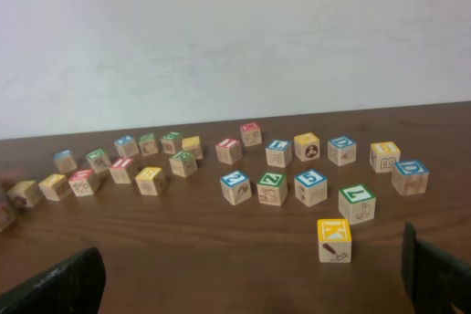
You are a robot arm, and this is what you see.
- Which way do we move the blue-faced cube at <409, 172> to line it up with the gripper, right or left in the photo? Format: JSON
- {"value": "left"}
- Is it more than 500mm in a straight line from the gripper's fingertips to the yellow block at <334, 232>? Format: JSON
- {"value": false}
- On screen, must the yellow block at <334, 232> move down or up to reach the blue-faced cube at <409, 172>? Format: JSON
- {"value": "up"}
